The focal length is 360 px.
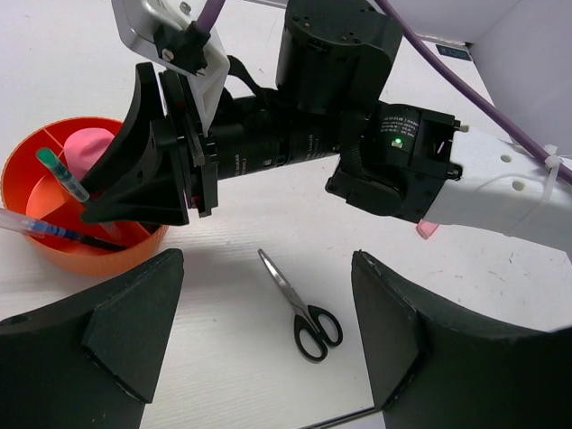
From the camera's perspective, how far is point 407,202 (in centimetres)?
25.8

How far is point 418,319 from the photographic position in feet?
0.259

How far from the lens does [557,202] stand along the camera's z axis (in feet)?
0.759

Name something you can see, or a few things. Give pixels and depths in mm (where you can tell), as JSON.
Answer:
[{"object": "clear pen", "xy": [32, 226]}, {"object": "black-handled scissors", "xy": [299, 305], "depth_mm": 453}]

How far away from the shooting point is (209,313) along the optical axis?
1.346 ft

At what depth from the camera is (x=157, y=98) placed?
0.230 metres

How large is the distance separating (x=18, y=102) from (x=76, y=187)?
10.68 inches

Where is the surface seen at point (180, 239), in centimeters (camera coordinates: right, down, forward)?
(-12.9, 3.1, 43.2)

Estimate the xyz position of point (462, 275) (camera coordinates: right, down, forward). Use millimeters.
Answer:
(290, 100, 585)

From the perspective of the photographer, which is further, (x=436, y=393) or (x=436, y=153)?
(x=436, y=153)

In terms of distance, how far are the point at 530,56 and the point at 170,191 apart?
933mm

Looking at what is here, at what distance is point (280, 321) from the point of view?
439 mm

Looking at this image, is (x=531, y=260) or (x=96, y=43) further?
(x=531, y=260)

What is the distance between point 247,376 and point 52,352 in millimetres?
369

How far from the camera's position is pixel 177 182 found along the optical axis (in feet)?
0.768

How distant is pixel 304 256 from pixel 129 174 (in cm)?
29.3

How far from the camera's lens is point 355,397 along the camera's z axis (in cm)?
43.6

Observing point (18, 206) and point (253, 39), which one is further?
point (253, 39)
